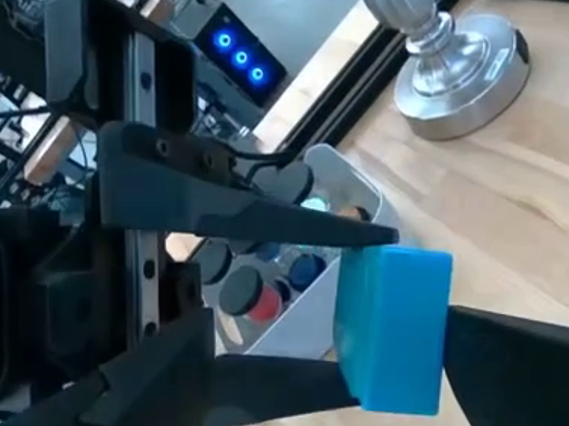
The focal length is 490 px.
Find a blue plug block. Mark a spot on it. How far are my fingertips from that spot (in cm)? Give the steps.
Where the fingertips would meet: at (333, 330), depth ≈ 10.9 cm
Blue plug block: at (394, 277), depth ≈ 10.4 cm
Ahead = object depth − fingertip depth = 10.4 − 10.9 = -0.5 cm
Right of the fingertips ≈ 1.2 cm
Down from the fingertips ≈ -1.2 cm
Distance = √(ahead² + right² + down²) = √((-0.5)² + 1.2² + (-1.2)²) = 1.8 cm
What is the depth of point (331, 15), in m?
2.489
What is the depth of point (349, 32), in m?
0.694
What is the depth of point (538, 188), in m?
0.397
